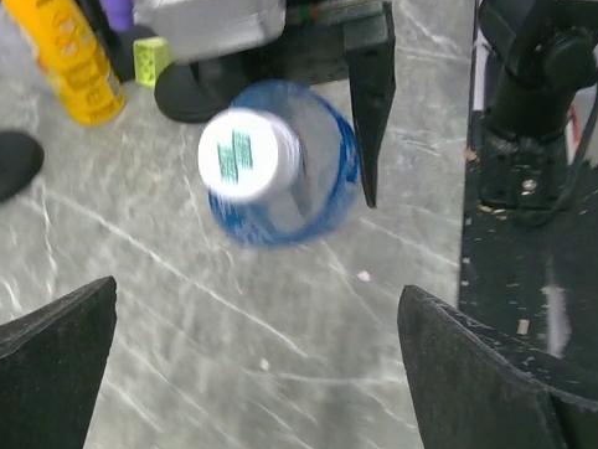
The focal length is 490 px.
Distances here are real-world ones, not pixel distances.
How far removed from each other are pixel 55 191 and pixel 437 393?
0.483 m

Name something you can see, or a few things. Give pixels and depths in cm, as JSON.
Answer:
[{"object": "white cap", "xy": [243, 155], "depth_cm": 15.9}, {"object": "bottle", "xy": [309, 191], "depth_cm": 18.7}]

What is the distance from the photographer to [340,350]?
0.363 meters

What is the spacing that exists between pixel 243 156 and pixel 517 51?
28.4 centimetres

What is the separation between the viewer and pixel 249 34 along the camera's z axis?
161 millimetres

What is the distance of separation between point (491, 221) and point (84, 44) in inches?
16.66

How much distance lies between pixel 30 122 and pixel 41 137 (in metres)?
0.036

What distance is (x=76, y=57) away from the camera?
481 mm

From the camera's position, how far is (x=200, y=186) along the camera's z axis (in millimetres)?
473

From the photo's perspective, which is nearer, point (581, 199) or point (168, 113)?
point (581, 199)

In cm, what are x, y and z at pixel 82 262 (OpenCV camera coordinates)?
(-20.0, 3.5, 43.7)

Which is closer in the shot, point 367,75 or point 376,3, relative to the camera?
point 376,3

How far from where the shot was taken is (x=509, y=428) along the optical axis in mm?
78

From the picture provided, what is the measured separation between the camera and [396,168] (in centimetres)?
45.8

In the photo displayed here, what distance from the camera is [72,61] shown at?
48.0 centimetres

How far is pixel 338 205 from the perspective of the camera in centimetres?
20.6

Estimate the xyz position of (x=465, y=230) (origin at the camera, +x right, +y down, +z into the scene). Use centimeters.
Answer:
(13.9, 0.5, 41.2)

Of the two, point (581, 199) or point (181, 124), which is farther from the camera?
point (181, 124)
